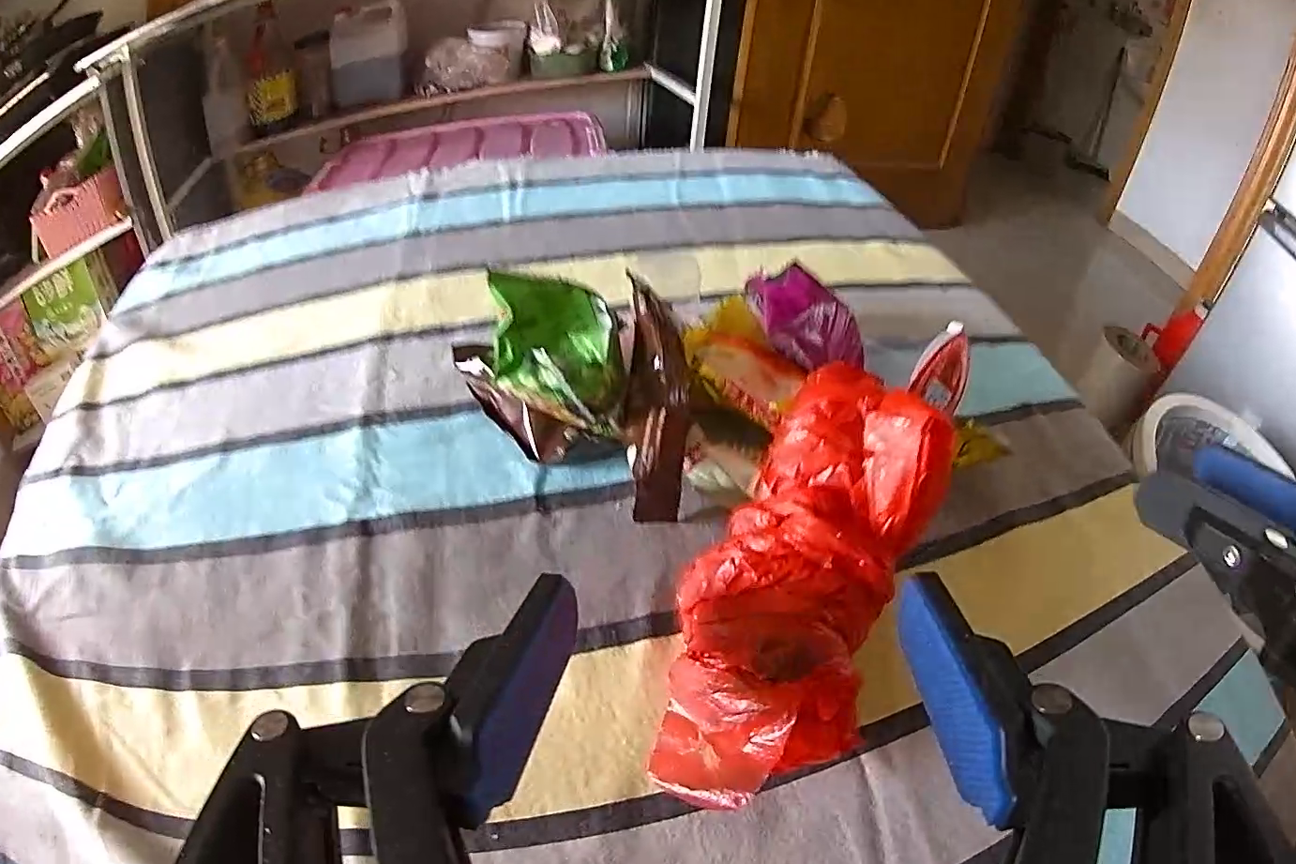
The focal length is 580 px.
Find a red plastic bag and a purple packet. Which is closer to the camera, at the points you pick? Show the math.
Red plastic bag: at (776, 605), depth ≈ 12.7 cm
Purple packet: at (802, 317), depth ≈ 20.9 cm
Compare the depths: 12.7 < 20.9
Closer: red plastic bag
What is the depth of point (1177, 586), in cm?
19.0
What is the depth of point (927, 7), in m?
1.003
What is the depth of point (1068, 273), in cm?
158.8
